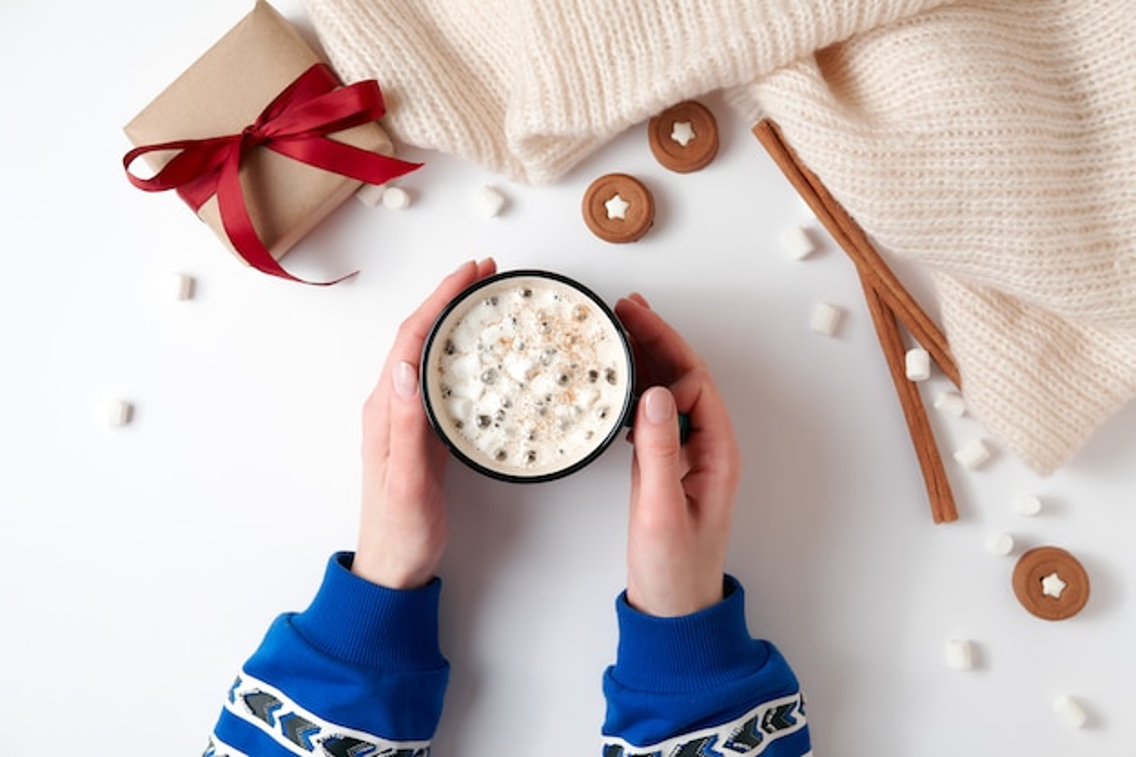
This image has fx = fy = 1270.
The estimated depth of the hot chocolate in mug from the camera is 49.8 centimetres.
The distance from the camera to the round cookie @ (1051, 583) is 58.4 centimetres.
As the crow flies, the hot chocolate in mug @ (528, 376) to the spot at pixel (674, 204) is 13.5 centimetres.
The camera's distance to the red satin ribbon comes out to 55.4 centimetres.
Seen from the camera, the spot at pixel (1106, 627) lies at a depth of 59.2 centimetres.
